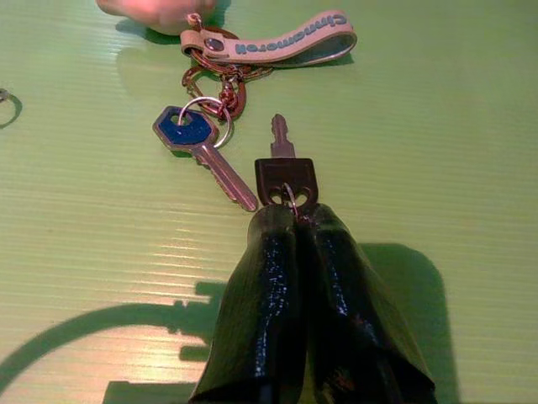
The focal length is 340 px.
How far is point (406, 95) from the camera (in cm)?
14.5
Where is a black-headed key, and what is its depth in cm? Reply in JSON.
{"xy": [284, 178], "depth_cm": 11.5}
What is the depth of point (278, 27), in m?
0.159
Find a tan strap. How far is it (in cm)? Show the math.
Location: (277, 46)
Endpoints: (202, 54), (356, 33)
Size in pixels = √((356 − 202)² + (54 − 33)²) = 155 px
Actual size ≈ 6.2 cm
Distance from the camera = focal length × actual size / size in pixels = 340 × 6.2 / 155 = 13.6 cm
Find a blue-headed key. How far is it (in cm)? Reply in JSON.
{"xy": [189, 131], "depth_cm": 12.2}
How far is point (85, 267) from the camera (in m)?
0.102
